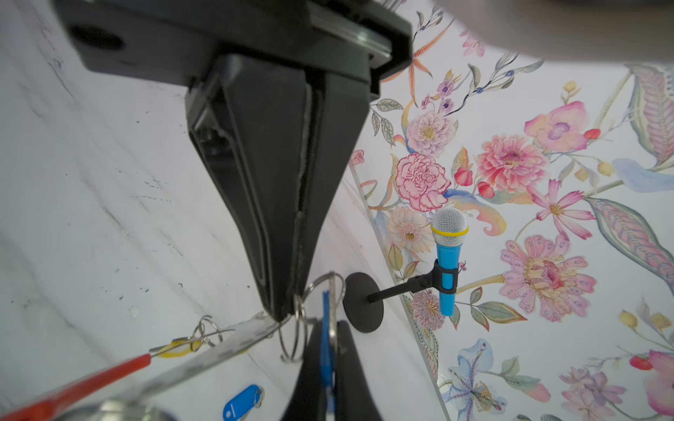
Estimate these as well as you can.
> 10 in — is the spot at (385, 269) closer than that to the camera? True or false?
False.
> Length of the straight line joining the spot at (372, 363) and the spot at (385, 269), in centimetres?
It's about 21.1 cm.
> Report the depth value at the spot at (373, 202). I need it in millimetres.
The camera is 724 mm from the spot at (373, 202).
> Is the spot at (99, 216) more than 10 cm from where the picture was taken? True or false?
True.
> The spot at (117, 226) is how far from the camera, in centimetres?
I'd say 30.4 cm.
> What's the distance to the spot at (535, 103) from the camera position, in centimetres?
Close to 46.5 cm.
